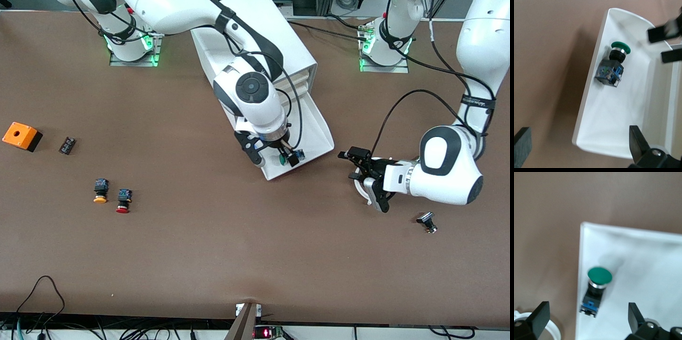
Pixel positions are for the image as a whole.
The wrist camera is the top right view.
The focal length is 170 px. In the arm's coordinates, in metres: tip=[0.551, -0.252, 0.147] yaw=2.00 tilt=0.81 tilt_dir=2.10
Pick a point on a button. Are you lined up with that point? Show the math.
Button: pixel (613, 65)
Going straight down, the gripper lands at: (515, 104)
Gap right in the picture ≈ 0.132 m
Gap up in the picture ≈ 0.062 m
Picture right, in the arm's axes = (cos(yaw), sin(yaw)) = (cos(2.00), sin(2.00)) = (-0.416, 0.909)
Picture up, in the arm's axes = (-sin(yaw), cos(yaw)) = (-0.909, -0.416)
Move = gap right × picture right + gap up × picture up = 0.132 × (-0.416, 0.909) + 0.062 × (-0.909, -0.416) = (-0.111, 0.094) m
Target = tip + move = (0.551, -0.252) + (-0.111, 0.094) = (0.440, -0.158) m
Length of the move = √((-0.111)² + 0.094²) = 0.145 m
Lined up (within 0.02 m)? 0.145 ≥ 0.02, so no
